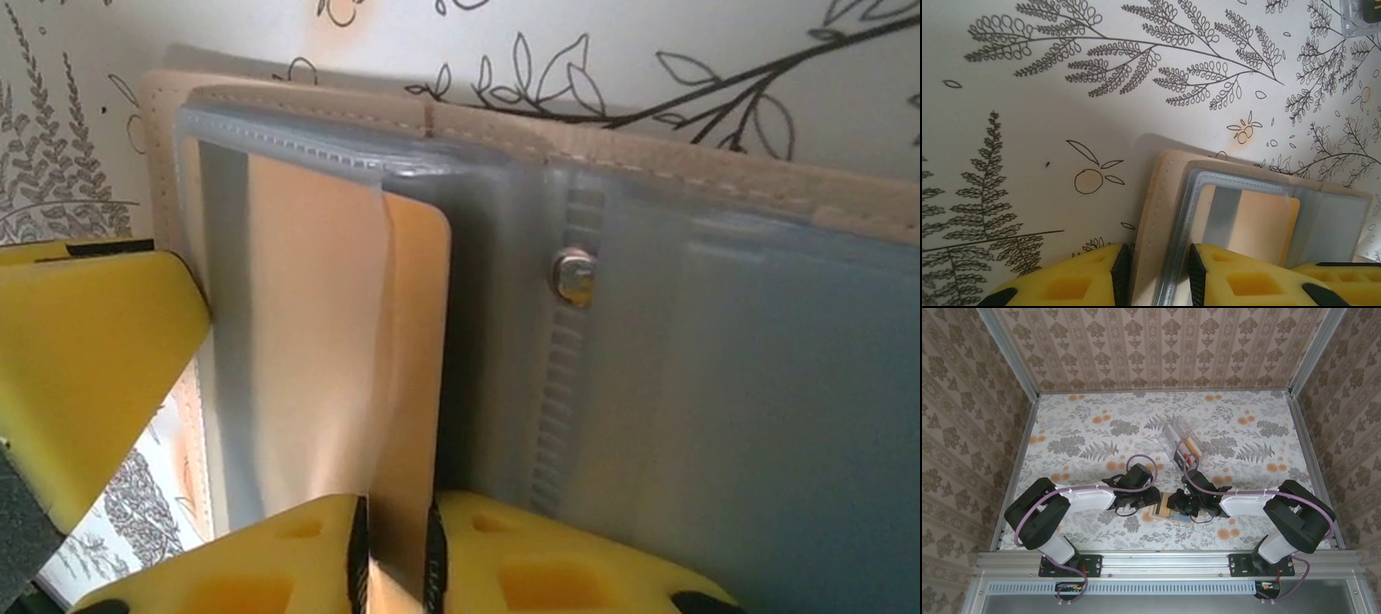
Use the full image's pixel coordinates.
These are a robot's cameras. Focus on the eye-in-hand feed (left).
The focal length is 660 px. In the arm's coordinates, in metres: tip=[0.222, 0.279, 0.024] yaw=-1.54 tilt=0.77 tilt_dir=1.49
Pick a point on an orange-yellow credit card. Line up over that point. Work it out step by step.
Orange-yellow credit card: pixel (406, 354)
Going straight down, the gripper lands at: (395, 521)
Offset right in the image ≈ 0.003 m
Offset up in the image ≈ 0.028 m
Image right, in the arm's axes = (cos(yaw), sin(yaw)) = (cos(-1.54), sin(-1.54)) = (0.031, -1.000)
Image up, in the arm's axes = (-sin(yaw), cos(yaw)) = (1.000, 0.031)
Move = offset right × image right + offset up × image up = 0.003 × (0.031, -1.000) + 0.028 × (1.000, 0.031) = (0.028, -0.002) m
Target = tip + move = (0.222, 0.279) + (0.028, -0.002) = (0.250, 0.277) m
Distance to move = √(0.028² + (-0.002)²) = 0.028 m
Lined up already (within 0.02 m)? 0.028 ≥ 0.02, so no
